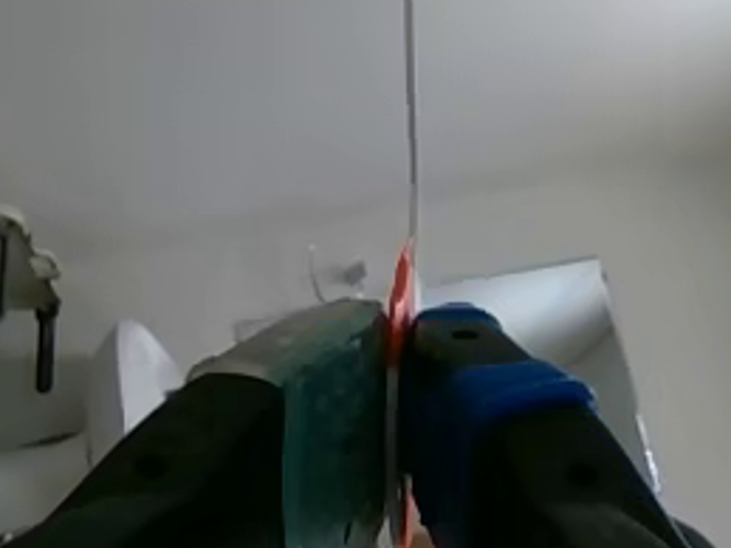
[request] How distant is the surface at (15, 227) from the surface at (512, 289) in m?
[reply] 1.15 m
[request] How far is the surface at (577, 433) from me, looking through this camera in m?
[reply] 0.10 m
[request] Along the camera's depth axis, how much farther is the surface at (633, 258) than the surface at (218, 49) in m?
[reply] 0.77 m
[request] How far does the camera sit from the surface at (88, 52) in m?
[reply] 1.86 m
[request] In this picture, how far from the camera is the surface at (512, 289) in m?
[reply] 2.70 m
[request] For the log: distance between the surface at (622, 83) and the surface at (218, 49) in m?
[reply] 0.86 m
[request] The surface at (88, 52) to the surface at (577, 433), how far in m?
[reply] 1.86 m
